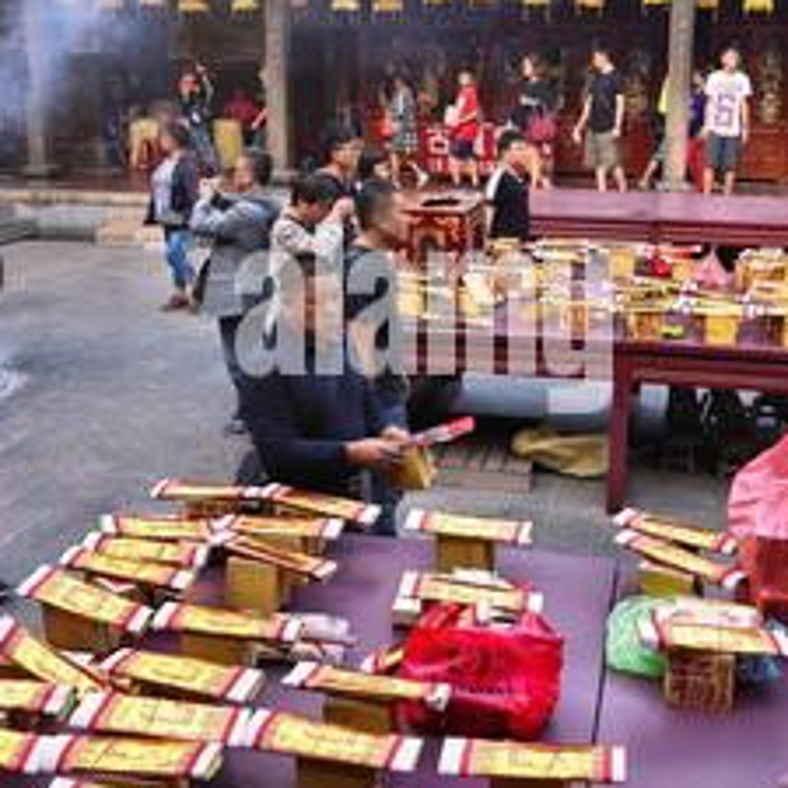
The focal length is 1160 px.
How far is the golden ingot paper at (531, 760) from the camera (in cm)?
208.6
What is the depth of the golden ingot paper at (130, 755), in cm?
211.1
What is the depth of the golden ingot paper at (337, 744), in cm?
213.9
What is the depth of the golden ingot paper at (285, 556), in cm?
293.1
